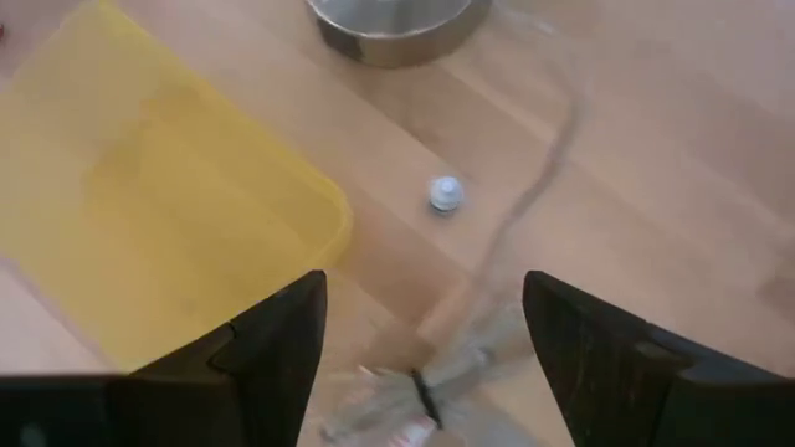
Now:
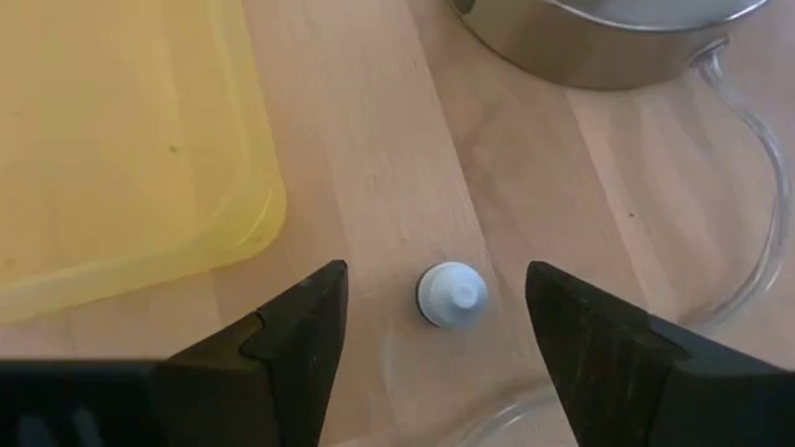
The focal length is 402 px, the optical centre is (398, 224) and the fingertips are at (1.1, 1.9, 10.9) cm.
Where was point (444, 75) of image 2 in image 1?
[373, 97]
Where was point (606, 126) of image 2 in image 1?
[467, 65]
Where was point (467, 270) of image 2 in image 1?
[446, 178]
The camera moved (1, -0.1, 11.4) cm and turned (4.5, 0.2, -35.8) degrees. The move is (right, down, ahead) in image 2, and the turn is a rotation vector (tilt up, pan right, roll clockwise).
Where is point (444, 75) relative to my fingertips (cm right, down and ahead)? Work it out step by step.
In image 1: (373, 97)
Lens distortion: small
Without the rotation = (373, 97) rotated by (-4.5, -0.2, 35.8) degrees = (440, 138)
Parallax in y = 138 − 75 = 63 px
Pixels from centre = 138 − 224 = -86 px
Depth = (focal length × move down − pixels from centre × move ahead) / parallax = (402 × (-0.1) − (-86) × 11.4) / 63 = (-40.2 − (-980.4)) / 63 = 940.2 / 63 = 14.9 cm
Right of the camera = (x − centre x) × depth / focal length = (444 − 398) × 14.9 / 402 = 1.7 cm
Down from the camera = (y − centre y) × depth / focal length = (75 − 224) × 14.9 / 402 = -5.5 cm
Offset = (right, down, depth) − fingertips = (1.7, -5.5, 14.9) − (1.1, 1.9, 10.9) = (0.6, -7.4, 4.0) cm
Between the fingers? no
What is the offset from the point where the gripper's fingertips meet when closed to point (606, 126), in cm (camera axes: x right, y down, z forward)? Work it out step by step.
In image 1: (467, 65)
Lens distortion: small
Without the rotation = (467, 65) rotated by (-4.5, -0.2, 35.8) degrees = (533, 166)
Parallax in x = 533 − 606 = -73 px
Pixels from centre = 533 − 398 = 135 px
Depth = (focal length × move right − pixels from centre × move ahead) / parallax = (402 × 1 − 135 × 11.4) / (-73) = (402 − 1539) / (-73) = -1137 / (-73) = 15.6 cm
Right of the camera ≈ 8.2 cm
Down from the camera ≈ -3.9 cm
Offset = (right, down, depth) − fingertips = (8.2, -3.9, 15.6) − (1.1, 1.9, 10.9) = (7.1, -5.8, 4.7) cm
Between the fingers? no
